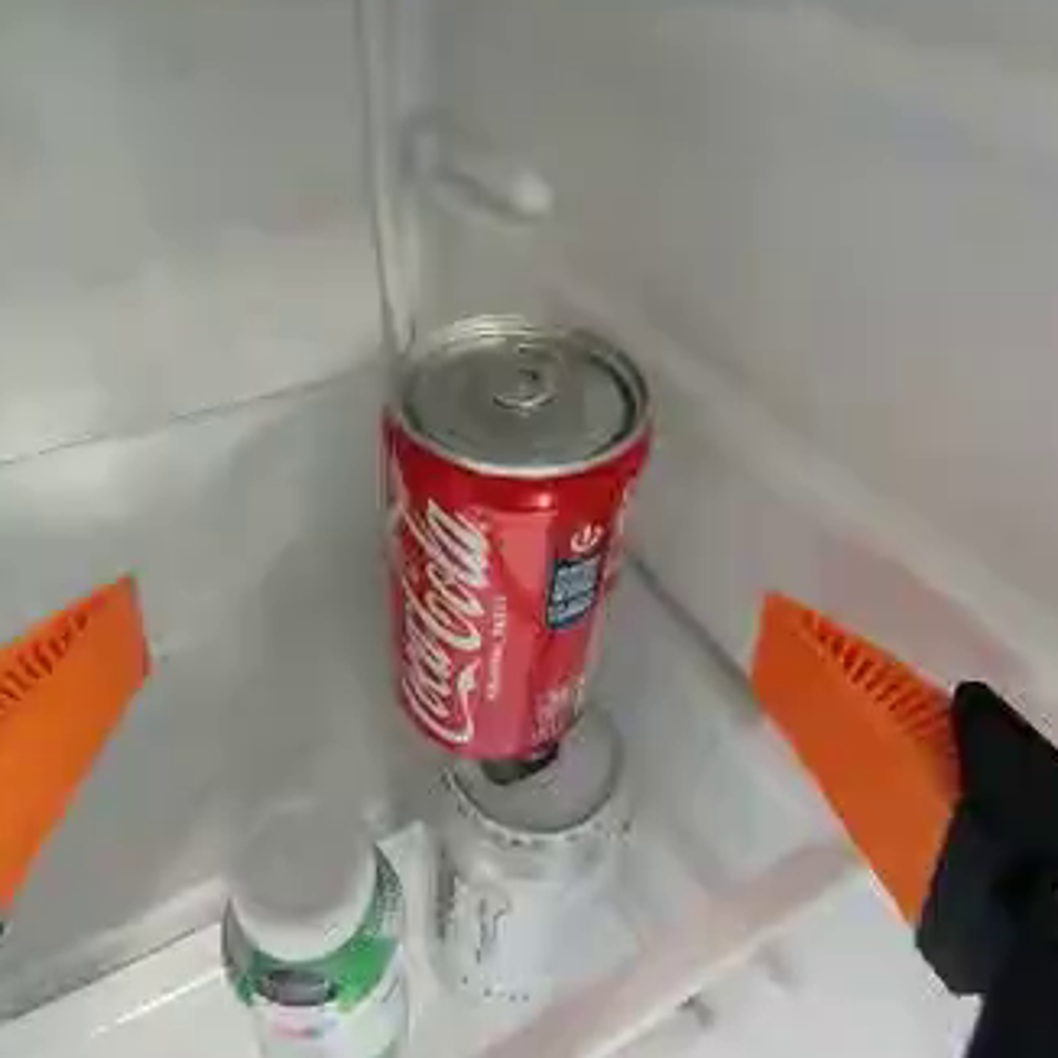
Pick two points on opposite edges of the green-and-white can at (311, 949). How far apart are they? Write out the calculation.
True span ≈ 5.1 cm
Edges: (223, 955), (402, 944)
Apparent span = √((402 - 223)² + (955 - 944)²) = 179 px
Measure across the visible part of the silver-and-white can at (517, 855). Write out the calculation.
True span ≈ 5.3 cm
Edges: (436, 855), (618, 855)
Apparent span = 618 - 436 = 182 px
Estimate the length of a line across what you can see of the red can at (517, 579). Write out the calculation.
True span ≈ 11.1 cm
Edges: (517, 319), (517, 757)
Apparent span = 757 - 319 = 438 px
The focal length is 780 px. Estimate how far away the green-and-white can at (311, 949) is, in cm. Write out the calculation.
Depth = focal length × true span / apparent span = 780 × 5.1 / 179 = 22.2 cm
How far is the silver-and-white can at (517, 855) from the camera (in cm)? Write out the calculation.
Depth = focal length × true span / apparent span = 780 × 5.3 / 182 = 22.7 cm
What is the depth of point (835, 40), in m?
0.145
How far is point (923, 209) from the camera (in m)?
0.140
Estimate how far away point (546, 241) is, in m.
0.250
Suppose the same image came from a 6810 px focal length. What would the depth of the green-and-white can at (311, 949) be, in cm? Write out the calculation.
Depth = focal length × true span / apparent span = 6810 × 5.1 / 179 = 194.0 cm
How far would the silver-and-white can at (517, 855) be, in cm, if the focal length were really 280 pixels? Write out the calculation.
Depth = focal length × true span / apparent span = 280 × 5.3 / 182 = 8.2 cm
